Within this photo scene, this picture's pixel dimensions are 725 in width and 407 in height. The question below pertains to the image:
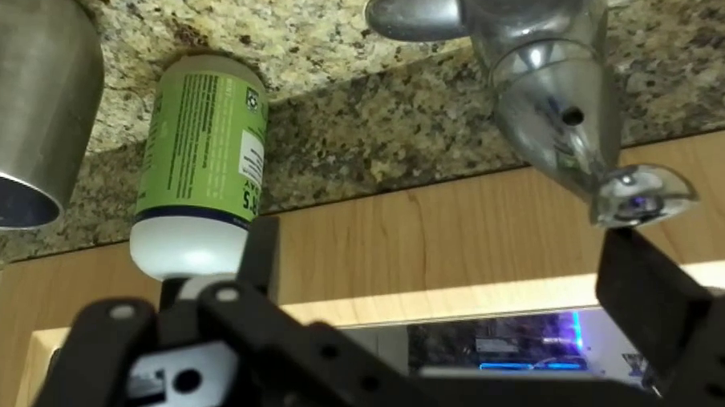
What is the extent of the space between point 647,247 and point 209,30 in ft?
0.805

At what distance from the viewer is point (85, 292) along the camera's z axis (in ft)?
1.331

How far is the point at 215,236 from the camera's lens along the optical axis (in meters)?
0.301

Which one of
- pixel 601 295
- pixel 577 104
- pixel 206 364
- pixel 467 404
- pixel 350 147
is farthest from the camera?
pixel 350 147

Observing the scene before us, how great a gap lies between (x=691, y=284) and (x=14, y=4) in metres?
0.280

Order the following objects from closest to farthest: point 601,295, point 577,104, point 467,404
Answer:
point 467,404 < point 601,295 < point 577,104

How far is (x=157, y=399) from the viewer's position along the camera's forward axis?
0.369 feet

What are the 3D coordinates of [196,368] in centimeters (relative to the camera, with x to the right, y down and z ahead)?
(-3.2, 3.2, 11.4)

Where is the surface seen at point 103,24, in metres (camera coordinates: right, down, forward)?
(-0.138, -0.096, 0.304)

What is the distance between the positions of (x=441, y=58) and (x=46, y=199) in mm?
223

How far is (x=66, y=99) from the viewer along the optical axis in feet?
0.860

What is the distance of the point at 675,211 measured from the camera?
0.172 meters

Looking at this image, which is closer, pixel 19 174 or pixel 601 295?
pixel 601 295

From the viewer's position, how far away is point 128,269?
0.396 meters

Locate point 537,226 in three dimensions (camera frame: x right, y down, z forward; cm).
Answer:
(8.2, 1.1, 28.2)

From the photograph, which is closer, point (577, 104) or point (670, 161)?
point (577, 104)

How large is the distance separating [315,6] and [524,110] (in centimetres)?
12.5

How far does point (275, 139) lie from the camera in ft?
1.234

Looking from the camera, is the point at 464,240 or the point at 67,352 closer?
the point at 67,352

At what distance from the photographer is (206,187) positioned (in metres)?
0.303

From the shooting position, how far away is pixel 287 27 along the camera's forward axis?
0.309 metres

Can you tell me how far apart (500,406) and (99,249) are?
390 mm

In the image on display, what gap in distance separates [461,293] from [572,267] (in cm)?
5.2
